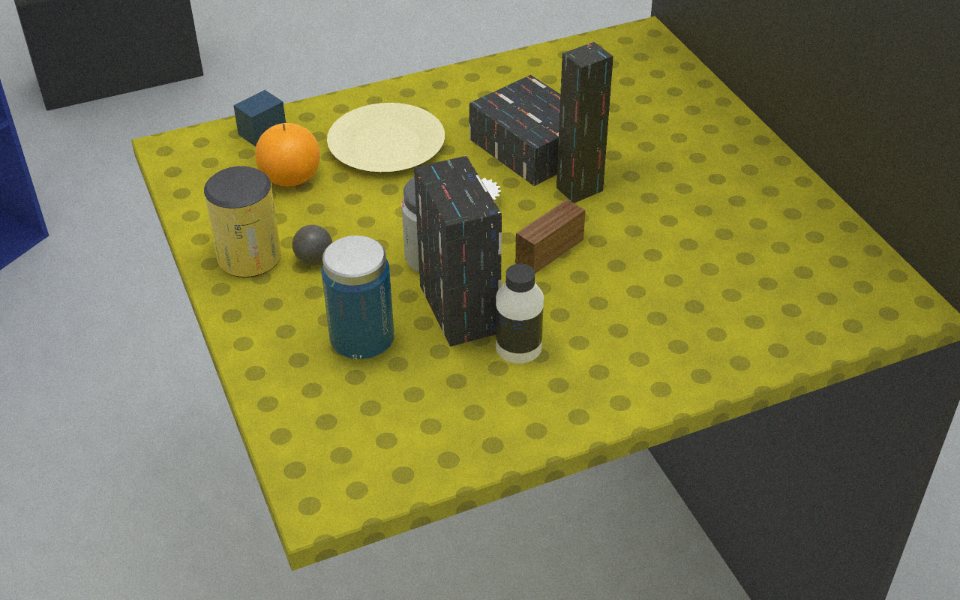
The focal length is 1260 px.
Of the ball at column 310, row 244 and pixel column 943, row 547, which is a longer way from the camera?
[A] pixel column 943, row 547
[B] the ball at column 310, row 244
A
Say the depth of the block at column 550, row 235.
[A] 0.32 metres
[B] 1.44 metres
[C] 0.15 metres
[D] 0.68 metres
B
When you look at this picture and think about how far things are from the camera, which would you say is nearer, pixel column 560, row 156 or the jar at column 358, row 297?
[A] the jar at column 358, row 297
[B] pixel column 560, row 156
A
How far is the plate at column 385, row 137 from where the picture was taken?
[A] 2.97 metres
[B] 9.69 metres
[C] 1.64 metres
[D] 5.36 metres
C
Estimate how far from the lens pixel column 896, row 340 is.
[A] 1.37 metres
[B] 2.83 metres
A
